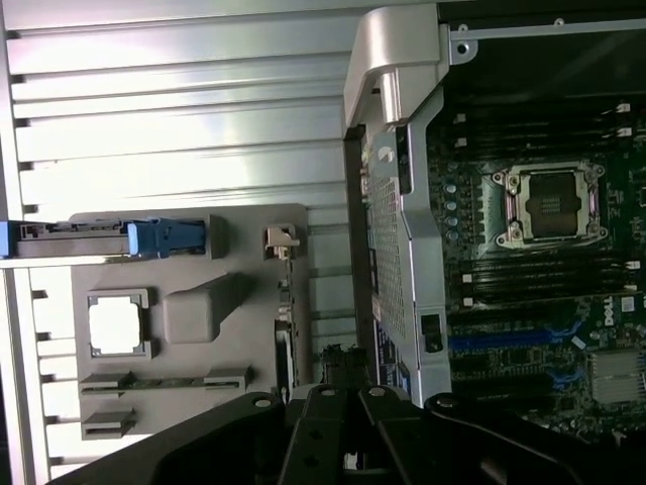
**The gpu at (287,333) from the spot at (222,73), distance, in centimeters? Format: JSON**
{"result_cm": 24.4}

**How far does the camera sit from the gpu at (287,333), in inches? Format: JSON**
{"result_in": 11.6}

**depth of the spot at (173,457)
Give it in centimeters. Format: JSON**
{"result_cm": 7.6}

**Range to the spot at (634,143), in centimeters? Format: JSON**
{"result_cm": 35.2}

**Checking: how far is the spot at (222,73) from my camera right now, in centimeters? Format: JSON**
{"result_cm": 36.4}

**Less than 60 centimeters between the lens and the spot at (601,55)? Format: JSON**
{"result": true}

